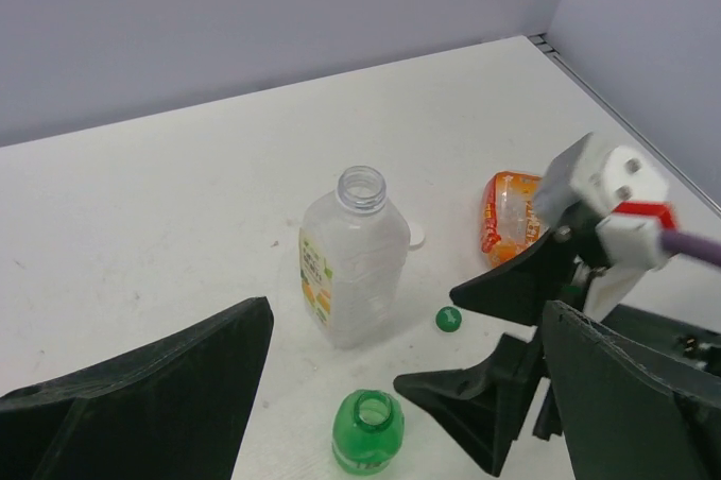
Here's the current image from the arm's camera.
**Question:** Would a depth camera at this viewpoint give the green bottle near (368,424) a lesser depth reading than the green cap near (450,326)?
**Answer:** Yes

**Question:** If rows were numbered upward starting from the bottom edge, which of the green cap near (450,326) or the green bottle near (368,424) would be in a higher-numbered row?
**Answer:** The green cap

